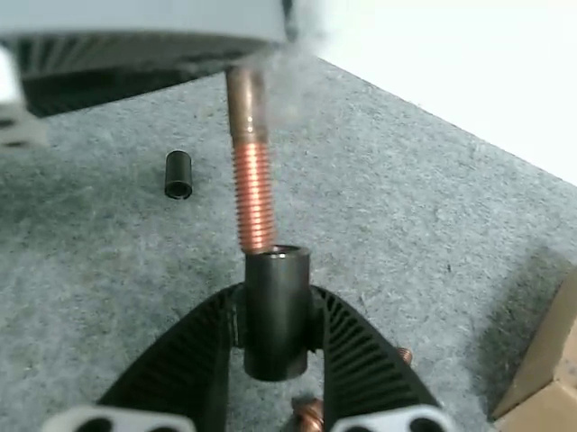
**What is the distance between the camera and the point at (441, 378)? Give it in m. Return JSON.**
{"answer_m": 0.217}

**Could you work out the distance between the point at (499, 40) and the point at (206, 385)? Give it in m. Return JSON.**
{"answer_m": 0.413}

**Please tell me the depth of the point at (483, 237) as seen from the camera. Give it in m. Return JSON.**
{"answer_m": 0.311}

**I need the actual distance from the point at (483, 237) to the point at (92, 241), not the on-screen one. Give it in m. Return JSON.**
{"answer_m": 0.271}

**Please tell me the depth of the point at (92, 241) as seen from the camera. Give it in m. Return JSON.**
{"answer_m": 0.237}

**Report the point-to-point distance between the point at (326, 328) and the point at (153, 143). Give it in m. Return JSON.**
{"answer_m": 0.252}

**Distance of the point at (153, 143) from the lens? Give it in m. Return JSON.**
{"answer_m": 0.313}

